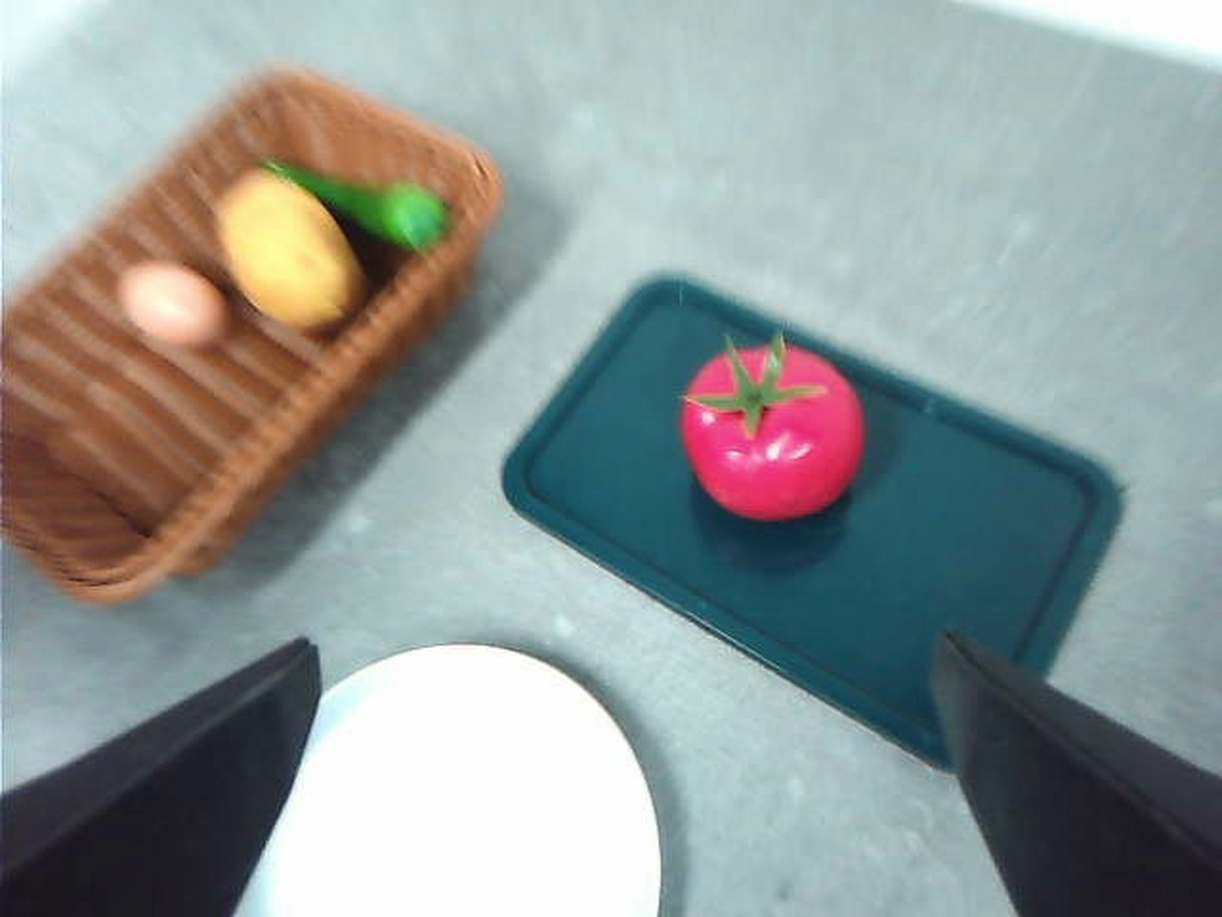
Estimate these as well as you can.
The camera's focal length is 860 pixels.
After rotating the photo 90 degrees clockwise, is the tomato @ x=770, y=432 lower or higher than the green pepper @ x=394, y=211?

lower

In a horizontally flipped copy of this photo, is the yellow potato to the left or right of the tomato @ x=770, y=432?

right

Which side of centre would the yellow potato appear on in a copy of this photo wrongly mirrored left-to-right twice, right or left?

left

